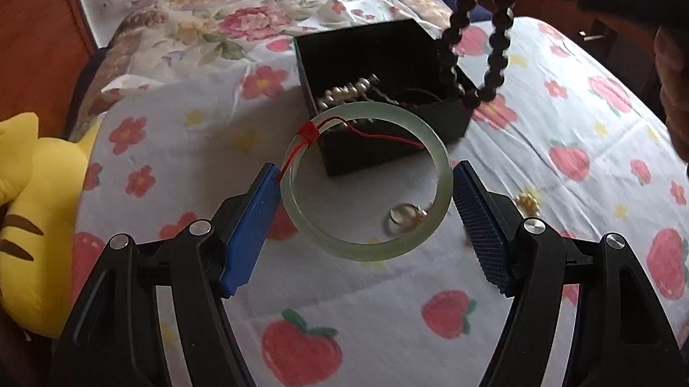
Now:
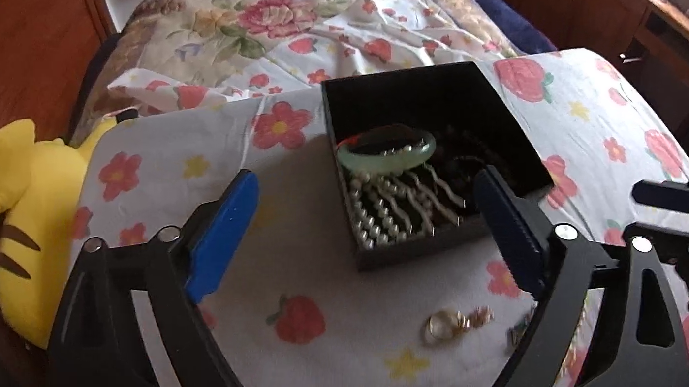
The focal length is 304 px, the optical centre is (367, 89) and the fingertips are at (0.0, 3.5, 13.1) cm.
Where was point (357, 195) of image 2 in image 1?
[327, 122]
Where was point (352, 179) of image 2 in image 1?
[323, 111]
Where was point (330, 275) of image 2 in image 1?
[306, 182]
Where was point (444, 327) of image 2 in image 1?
[405, 218]
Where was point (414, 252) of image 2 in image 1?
[375, 159]
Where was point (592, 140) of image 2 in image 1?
[532, 81]
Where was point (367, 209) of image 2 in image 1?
[335, 130]
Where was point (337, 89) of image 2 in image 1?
[307, 43]
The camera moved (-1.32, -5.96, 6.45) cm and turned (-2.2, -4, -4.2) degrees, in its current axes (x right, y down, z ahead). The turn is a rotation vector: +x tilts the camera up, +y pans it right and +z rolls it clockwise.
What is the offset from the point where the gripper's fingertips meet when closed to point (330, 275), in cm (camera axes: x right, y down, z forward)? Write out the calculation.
Same point in image 1: (306, 182)
Lens distortion: too large to triangulate
Depth by eye: about 16.8 cm
Right of the camera: about -2.4 cm
Down from the camera: about 12.0 cm
From the fingertips = (right, down, depth) - fingertips = (-2.4, 12.0, 16.8) - (0.0, 3.5, 13.1) = (-2.4, 8.5, 3.7) cm
Is that point where the fingertips would close? no
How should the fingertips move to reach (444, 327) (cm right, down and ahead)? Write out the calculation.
Same point in image 1: (405, 218)
Lens distortion: too large to triangulate
Depth by eye: about 14.1 cm
Right of the camera: about 4.8 cm
Down from the camera: about 14.8 cm
From the fingertips = (right, down, depth) - fingertips = (4.8, 14.8, 14.1) - (0.0, 3.5, 13.1) = (4.8, 11.3, 1.0) cm
Is that point where the fingertips would close? no
